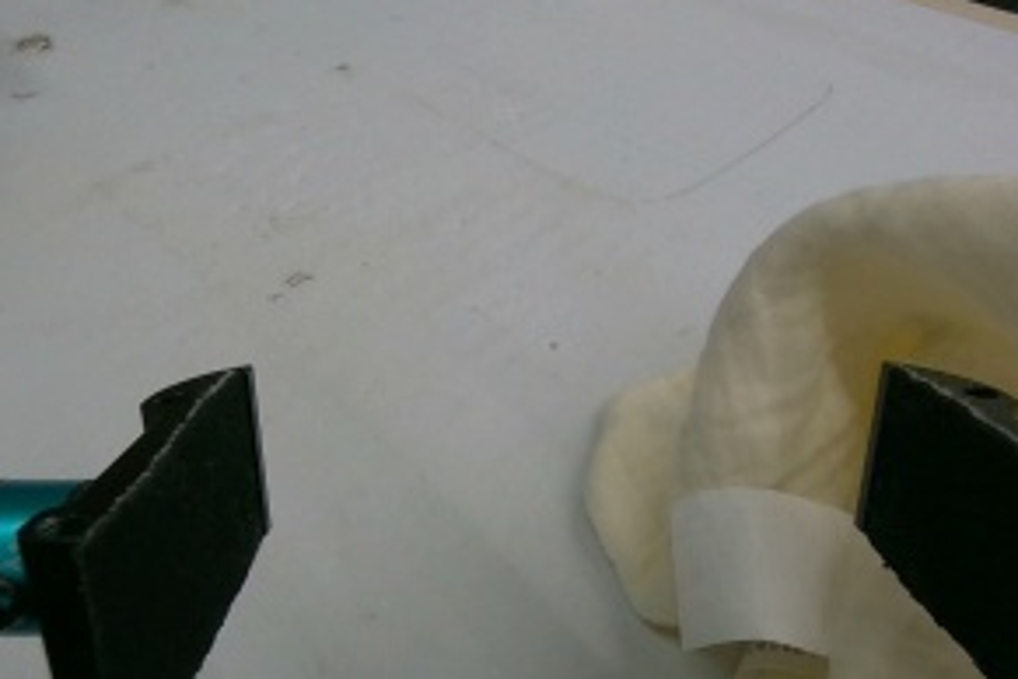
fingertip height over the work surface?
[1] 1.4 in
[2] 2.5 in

2

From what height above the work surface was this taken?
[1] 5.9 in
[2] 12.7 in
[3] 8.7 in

1

